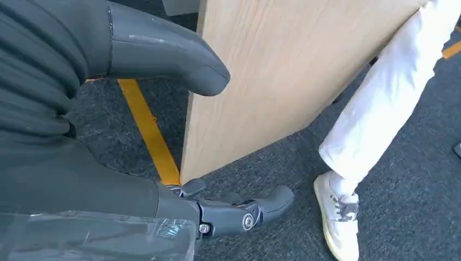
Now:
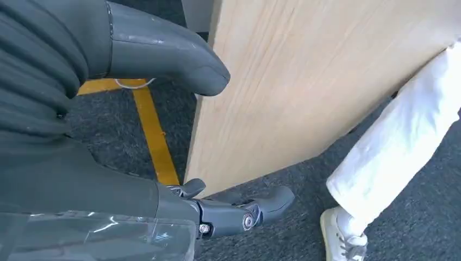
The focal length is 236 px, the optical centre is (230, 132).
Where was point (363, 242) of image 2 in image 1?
[355, 200]
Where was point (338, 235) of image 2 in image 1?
[332, 196]
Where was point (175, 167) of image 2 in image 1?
[170, 150]
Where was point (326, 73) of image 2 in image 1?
[312, 37]
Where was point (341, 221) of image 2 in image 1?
[333, 183]
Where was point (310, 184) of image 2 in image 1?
[302, 154]
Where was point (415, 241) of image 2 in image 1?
[400, 196]
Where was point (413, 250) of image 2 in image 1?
[399, 204]
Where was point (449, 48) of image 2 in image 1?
[422, 8]
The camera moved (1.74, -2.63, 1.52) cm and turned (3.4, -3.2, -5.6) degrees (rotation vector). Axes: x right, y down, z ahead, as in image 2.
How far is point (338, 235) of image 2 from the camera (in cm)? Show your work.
Match in image 1: (332, 196)
Lens distortion: small
With the camera's turn undone = (332, 196) rotated by (-3.4, 3.2, 5.6) degrees = (342, 224)
Shift in y = 224 - 235 = -11 px
Pixels from centre = 224 - 132 = 92 px
Depth = (focal length * move down - pixels from centre * move ahead) / shift = (236 * (-2.63) - 92 * 1.52) / (-11) = (-620.68 - 139.84) / (-11) = -760.52 / (-11) = 69.1 cm
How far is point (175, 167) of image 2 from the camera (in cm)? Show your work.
Match in image 1: (170, 150)
Lens distortion: small
With the camera's turn undone = (170, 150) rotated by (-3.4, 3.2, 5.6) degrees = (181, 159)
Shift in y = 159 - 167 = -8 px, too small to triangulate
Estimated depth: about 77.8 cm
